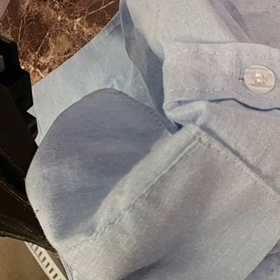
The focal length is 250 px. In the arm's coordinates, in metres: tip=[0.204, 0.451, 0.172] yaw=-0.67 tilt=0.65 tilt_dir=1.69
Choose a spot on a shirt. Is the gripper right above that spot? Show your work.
Shirt: pixel (205, 188)
Spot straight below the gripper: (217, 199)
Gap right in the picture ≈ 0.028 m (as if seen from straight overhead; perspective puts the point's pixel left of the landing spot)
Gap up in the picture ≈ 0.040 m
Picture right, in the arm's axes = (cos(yaw), sin(yaw)) = (cos(-0.67), sin(-0.67)) = (0.784, -0.621)
Picture up, in the arm's axes = (-sin(yaw), cos(yaw)) = (0.621, 0.784)
Move = gap right · picture right + gap up · picture up = 0.028 · (0.784, -0.621) + 0.040 · (0.621, 0.784) = (0.047, 0.014) m
Target = tip + move = (0.204, 0.451) + (0.047, 0.014) = (0.251, 0.465) m
Length of the move = √(0.047² + 0.014²) = 0.049 m
Lined up (within 0.02 m)? 0.049 ≥ 0.02, so no
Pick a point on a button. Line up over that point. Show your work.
Button: pixel (258, 78)
Spot straight below the gripper: (217, 199)
Gap right in the picture ≈ 0.042 m
Gap up in the picture ≈ 0.074 m
Picture right, in the arm's axes = (cos(yaw), sin(yaw)) = (cos(-0.67), sin(-0.67)) = (0.784, -0.621)
Picture up, in the arm's axes = (-sin(yaw), cos(yaw)) = (0.621, 0.784)
Move = gap right · picture right + gap up · picture up = 0.042 · (0.784, -0.621) + 0.074 · (0.621, 0.784) = (0.079, 0.032) m
Target = tip + move = (0.204, 0.451) + (0.079, 0.032) = (0.283, 0.483) m
Length of the move = √(0.079² + 0.032²) = 0.085 m
Already lined up (within 0.02 m)? 0.085 ≥ 0.02, so no
